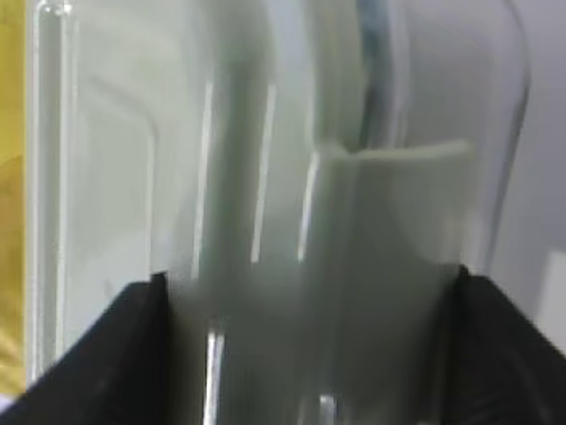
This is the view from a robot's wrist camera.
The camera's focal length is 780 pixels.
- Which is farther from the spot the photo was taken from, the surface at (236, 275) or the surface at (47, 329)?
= surface at (47, 329)
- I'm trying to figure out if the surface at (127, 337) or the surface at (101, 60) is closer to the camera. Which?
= surface at (127, 337)
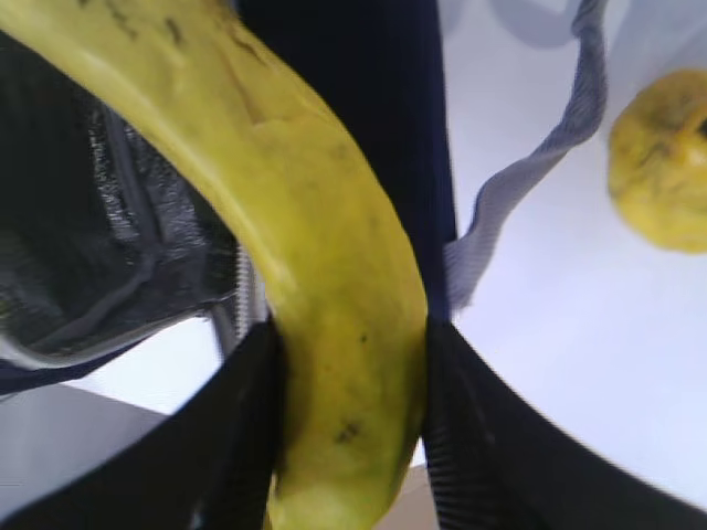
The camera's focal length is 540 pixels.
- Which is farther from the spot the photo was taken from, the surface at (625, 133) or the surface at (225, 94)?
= surface at (625, 133)
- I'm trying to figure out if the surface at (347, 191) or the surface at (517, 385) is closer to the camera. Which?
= surface at (347, 191)
